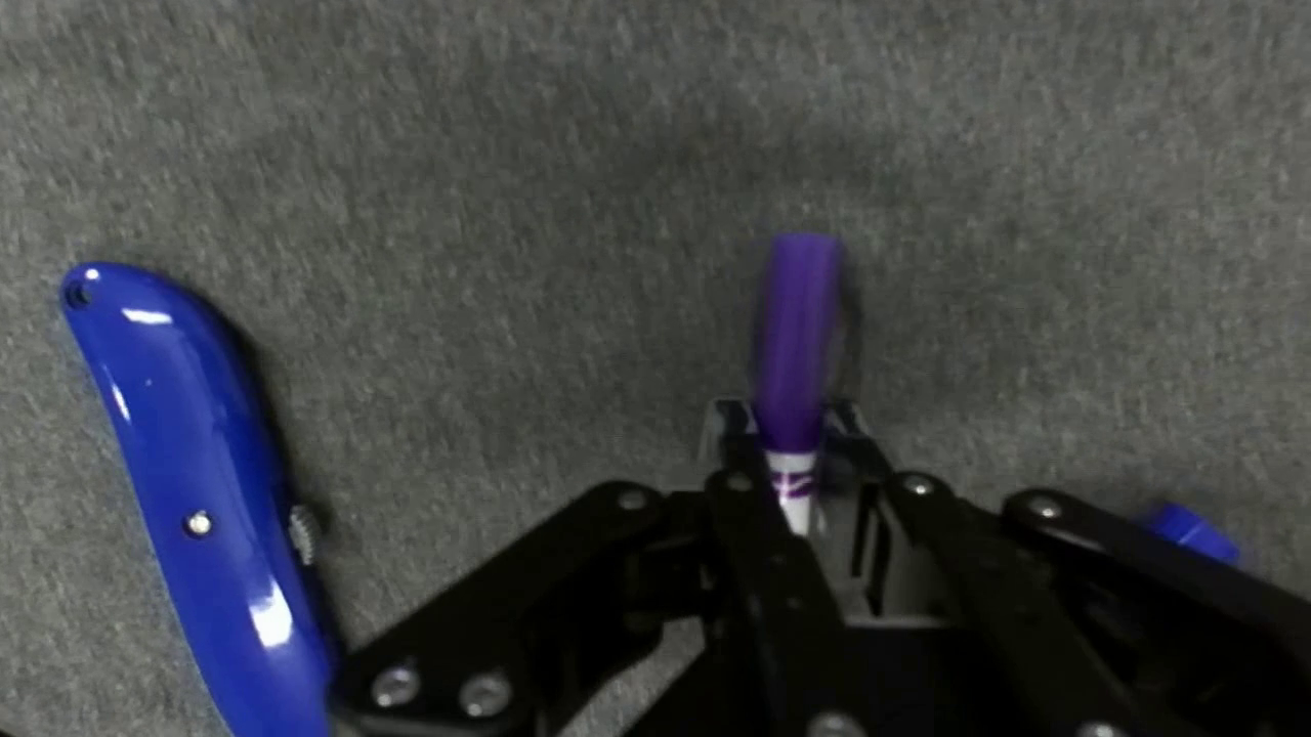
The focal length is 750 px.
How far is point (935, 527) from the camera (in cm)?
11.0
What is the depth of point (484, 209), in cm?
16.0
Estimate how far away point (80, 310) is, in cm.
15.3
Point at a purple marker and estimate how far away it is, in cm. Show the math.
Location: (801, 316)
Endpoints: (757, 378), (824, 386)
Span in the image = sqrt((824 - 757)**2 + (386 - 378)**2) = 67 px
Real span ~ 1.4 cm
Depth = focal length * real span / span in the image = 750 * 1.4 / 67 = 15.7 cm
